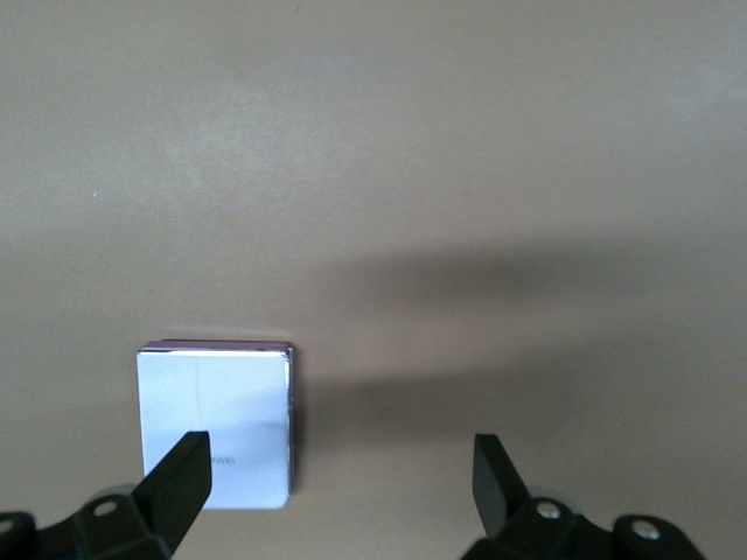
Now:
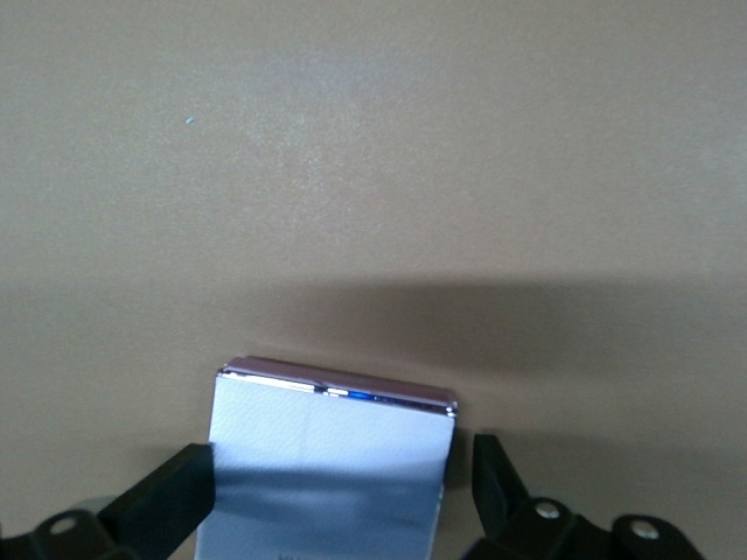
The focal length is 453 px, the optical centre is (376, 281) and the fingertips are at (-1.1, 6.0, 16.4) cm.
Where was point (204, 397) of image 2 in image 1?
[131, 371]
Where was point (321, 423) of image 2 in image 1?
[206, 373]
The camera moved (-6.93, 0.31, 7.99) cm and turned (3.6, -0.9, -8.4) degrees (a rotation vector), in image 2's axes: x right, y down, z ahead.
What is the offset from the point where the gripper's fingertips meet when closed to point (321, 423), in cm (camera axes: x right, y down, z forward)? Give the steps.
In image 1: (206, 373)
Lens distortion: small
Corrected for the turn = (206, 373) rotated by (-3.6, 0.9, 8.4) degrees = (198, 377)
Parallax in x = 198 - 321 = -123 px
Pixels from centre = 198 - 376 = -178 px
Depth = (focal length × move right - pixels from centre × move ahead) / parallax = (453 × (-6.93) - (-178) × 7.99) / (-123) = (-3139.29 - (-1422.22)) / (-123) = -1717.07 / (-123) = 14.0 cm
Right of the camera = (x - centre x) × depth / focal length = (321 - 376) × 14.0 / 453 = -1.7 cm
Down from the camera = (y - centre y) × depth / focal length = (423 - 281) × 14.0 / 453 = 4.4 cm
Offset = (right, down, depth) - fingertips = (-1.7, 4.4, 14.0) - (-1.1, 6.0, 16.4) = (-0.6, -1.6, -2.4) cm
Between the fingers? no
